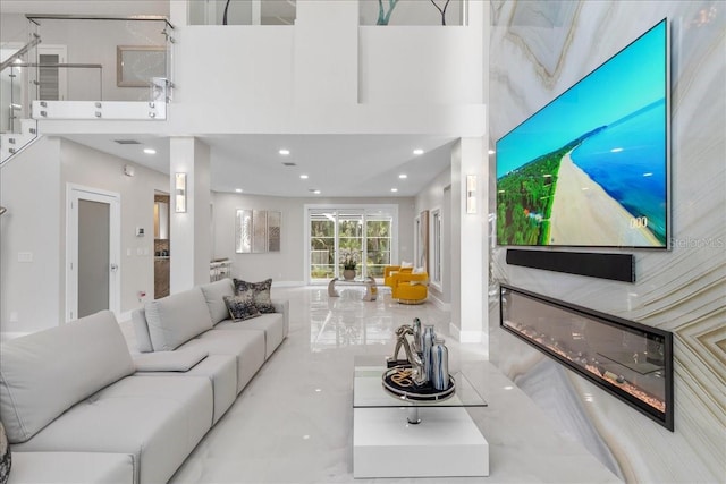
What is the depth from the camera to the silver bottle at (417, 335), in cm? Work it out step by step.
Edges: (417, 317), (417, 353)
Physical size across the line of sight ≈ 23.9 cm
Size in the image = 353 − 317 = 36 px
Focal length ≈ 350 px
Depth = focal length × physical size / size in the image = 350 × 23.9 / 36 = 232.4 cm
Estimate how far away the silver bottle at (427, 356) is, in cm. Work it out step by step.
Edges: (429, 325), (427, 381)
Physical size across the line of sight ≈ 35.2 cm
Size in the image = √((429 − 427)² + (381 − 325)²) = 56 px
Depth = focal length × physical size / size in the image = 350 × 35.2 / 56 = 220.0 cm
